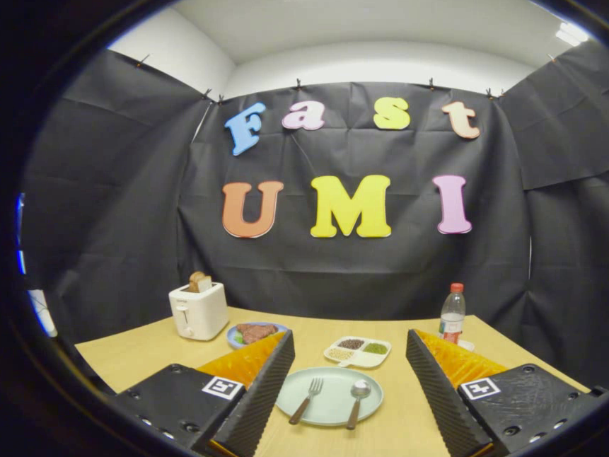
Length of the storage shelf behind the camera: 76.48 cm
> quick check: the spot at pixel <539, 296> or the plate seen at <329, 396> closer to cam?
the plate seen at <329, 396>
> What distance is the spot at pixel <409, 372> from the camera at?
0.38 metres
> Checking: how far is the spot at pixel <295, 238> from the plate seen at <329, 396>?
0.79 metres
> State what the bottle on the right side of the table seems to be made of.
The bottle seems to be made of clear plastic.
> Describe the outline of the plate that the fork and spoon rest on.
round
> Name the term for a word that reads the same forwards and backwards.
a palindrome
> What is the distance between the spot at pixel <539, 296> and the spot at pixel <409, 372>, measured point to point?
0.81 metres
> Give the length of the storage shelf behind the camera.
The storage shelf behind the camera is 76.48 cm long.
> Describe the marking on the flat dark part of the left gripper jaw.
a black and white square marker
